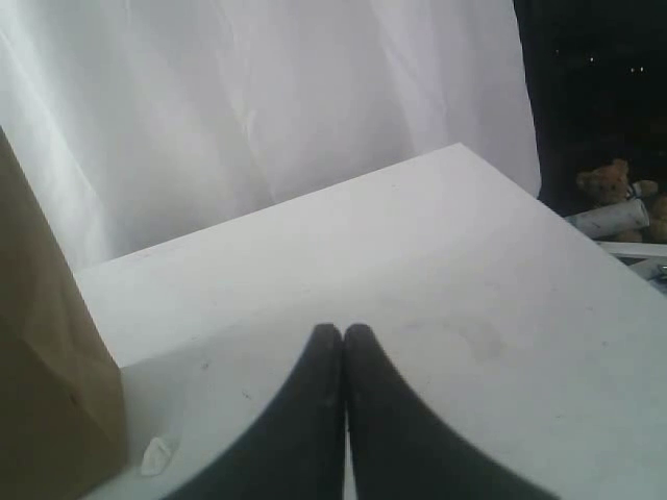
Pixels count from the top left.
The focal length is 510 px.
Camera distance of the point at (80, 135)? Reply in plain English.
The estimated depth of the point at (80, 135) from the camera is 74.8 centimeters.

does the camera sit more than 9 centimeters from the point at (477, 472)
No.

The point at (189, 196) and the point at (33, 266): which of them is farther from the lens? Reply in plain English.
Between the point at (189, 196) and the point at (33, 266), the object deeper in the scene is the point at (189, 196).

